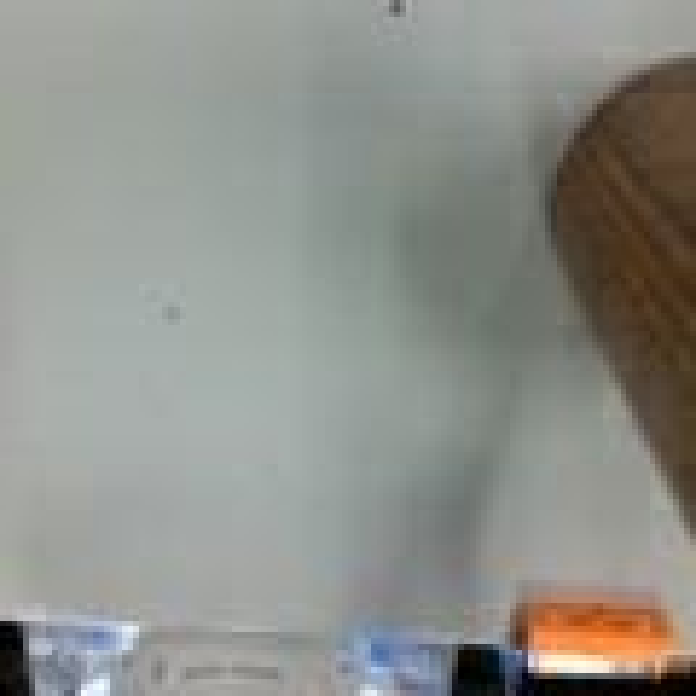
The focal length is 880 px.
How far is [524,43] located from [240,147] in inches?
3.55

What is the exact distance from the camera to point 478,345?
0.303 m

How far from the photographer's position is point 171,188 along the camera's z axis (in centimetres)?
27.9

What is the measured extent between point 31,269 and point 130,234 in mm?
36

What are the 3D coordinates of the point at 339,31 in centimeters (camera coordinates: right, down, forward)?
(-1.1, -10.0, 25.7)

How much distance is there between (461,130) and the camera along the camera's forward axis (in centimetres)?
26.9

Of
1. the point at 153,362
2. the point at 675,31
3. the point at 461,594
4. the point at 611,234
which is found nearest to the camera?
the point at 611,234

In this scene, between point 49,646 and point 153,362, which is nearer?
point 153,362

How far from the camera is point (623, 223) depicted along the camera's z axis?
0.211 m

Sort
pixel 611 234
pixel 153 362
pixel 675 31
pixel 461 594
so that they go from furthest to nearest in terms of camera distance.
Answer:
pixel 461 594 > pixel 153 362 > pixel 675 31 > pixel 611 234

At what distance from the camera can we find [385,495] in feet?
1.095

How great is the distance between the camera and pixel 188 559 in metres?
0.350

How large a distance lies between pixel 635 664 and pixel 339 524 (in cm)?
13.0

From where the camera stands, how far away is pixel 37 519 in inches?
13.41

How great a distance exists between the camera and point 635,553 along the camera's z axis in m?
0.347

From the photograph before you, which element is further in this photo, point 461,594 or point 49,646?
point 49,646

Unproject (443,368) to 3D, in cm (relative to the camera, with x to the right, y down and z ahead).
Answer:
(2.4, -0.3, 30.7)

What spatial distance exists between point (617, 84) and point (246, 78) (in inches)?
4.33

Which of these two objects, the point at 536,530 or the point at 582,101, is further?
the point at 536,530

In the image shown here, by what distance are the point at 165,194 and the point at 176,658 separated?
11.39 inches

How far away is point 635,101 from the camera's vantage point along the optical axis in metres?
0.248

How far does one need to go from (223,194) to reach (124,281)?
0.152 feet

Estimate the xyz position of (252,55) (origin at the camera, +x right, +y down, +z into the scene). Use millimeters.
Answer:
(-36, -94, 260)
